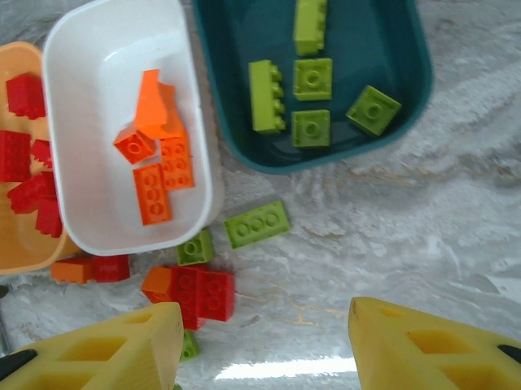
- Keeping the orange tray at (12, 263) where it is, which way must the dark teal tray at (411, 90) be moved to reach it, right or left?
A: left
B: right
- A
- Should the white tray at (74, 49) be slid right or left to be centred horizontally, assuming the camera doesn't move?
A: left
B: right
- B
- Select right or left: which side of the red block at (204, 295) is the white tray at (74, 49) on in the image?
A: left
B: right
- A
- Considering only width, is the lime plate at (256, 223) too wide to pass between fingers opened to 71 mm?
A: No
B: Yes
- A
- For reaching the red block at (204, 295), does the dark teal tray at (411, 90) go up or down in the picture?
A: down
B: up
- A
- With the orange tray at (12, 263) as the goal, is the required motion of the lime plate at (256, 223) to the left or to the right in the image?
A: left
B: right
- A
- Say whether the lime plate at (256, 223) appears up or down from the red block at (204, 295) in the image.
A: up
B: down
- A
